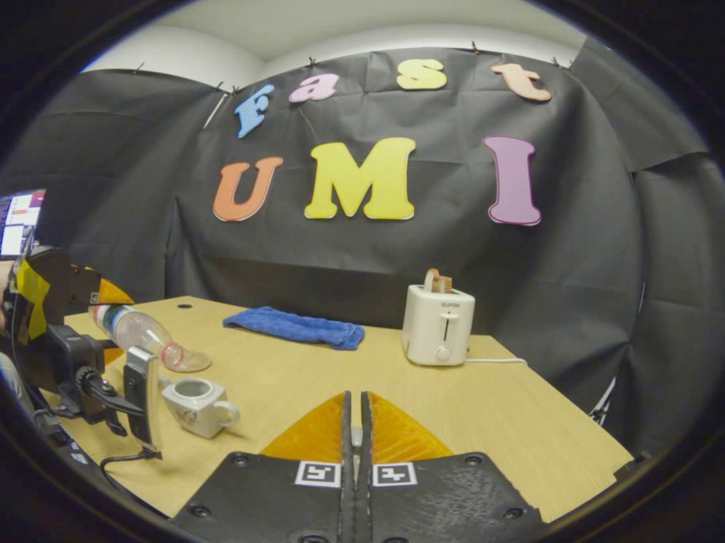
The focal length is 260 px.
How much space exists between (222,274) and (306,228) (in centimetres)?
38.3

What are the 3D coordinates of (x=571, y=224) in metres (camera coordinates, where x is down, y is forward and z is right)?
(-0.145, 0.485, 0.541)

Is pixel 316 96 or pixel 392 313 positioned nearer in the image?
pixel 392 313

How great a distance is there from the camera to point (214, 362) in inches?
14.48

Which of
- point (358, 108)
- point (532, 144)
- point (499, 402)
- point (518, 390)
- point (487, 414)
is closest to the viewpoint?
point (487, 414)

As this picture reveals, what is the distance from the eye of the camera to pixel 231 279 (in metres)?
0.83

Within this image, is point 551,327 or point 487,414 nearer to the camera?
point 487,414

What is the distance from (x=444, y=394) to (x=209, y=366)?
0.39 meters

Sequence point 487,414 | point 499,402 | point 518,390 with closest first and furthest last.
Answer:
point 487,414 < point 499,402 < point 518,390

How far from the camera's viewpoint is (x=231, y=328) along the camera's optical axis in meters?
0.56

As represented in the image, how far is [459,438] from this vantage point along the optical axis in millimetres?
217

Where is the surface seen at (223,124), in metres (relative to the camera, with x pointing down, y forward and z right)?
(-0.850, 0.927, -0.691)

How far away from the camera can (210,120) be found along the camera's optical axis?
0.96 m

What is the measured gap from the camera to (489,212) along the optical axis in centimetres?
56.7

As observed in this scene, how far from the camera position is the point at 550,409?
244mm

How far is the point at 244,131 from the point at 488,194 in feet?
3.39

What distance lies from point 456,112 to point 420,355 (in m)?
0.78

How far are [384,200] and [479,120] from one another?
1.383 ft

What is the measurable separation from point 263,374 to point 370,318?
39.7 cm

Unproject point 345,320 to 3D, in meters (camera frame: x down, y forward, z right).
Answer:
(0.163, 0.730, -0.049)

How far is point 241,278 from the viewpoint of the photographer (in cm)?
81.4

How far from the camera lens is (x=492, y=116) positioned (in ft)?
1.82

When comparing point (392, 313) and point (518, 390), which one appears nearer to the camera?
point (518, 390)
